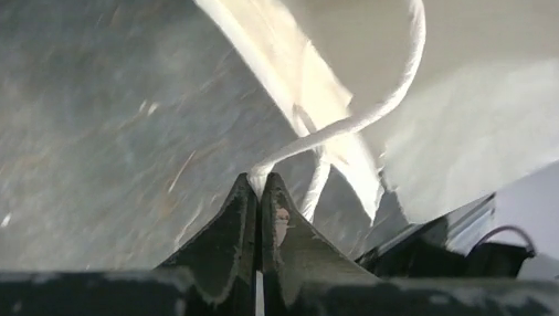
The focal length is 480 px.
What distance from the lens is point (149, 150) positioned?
1.068 ft

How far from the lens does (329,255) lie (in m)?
0.085

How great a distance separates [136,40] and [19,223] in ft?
0.428

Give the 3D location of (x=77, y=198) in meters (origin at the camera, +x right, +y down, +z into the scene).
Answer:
(-0.125, 0.025, 0.293)

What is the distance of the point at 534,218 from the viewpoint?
831 millimetres

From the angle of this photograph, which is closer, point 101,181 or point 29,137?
point 29,137

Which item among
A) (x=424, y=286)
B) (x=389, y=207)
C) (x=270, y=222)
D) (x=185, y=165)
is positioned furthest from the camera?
(x=389, y=207)

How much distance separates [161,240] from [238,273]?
0.284 metres

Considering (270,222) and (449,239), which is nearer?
(270,222)

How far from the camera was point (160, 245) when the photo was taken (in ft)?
1.139

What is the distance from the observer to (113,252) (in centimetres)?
31.9

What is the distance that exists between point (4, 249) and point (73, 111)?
3.39 inches

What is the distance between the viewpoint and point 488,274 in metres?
0.546

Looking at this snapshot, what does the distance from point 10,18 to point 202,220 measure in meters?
0.195

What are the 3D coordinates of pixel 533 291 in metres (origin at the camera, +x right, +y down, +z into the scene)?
(0.017, 0.009, 0.034)

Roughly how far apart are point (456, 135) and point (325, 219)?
275mm

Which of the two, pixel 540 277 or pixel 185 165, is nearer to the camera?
pixel 185 165

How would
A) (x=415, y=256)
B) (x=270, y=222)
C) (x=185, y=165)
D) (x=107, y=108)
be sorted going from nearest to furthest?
1. (x=270, y=222)
2. (x=107, y=108)
3. (x=185, y=165)
4. (x=415, y=256)

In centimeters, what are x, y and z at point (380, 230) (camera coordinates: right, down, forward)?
(11.9, 8.5, 58.0)

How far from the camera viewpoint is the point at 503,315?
0.033 metres

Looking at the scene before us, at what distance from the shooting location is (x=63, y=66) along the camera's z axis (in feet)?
0.890

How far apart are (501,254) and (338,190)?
21.1 cm

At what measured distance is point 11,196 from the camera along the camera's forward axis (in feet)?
0.867
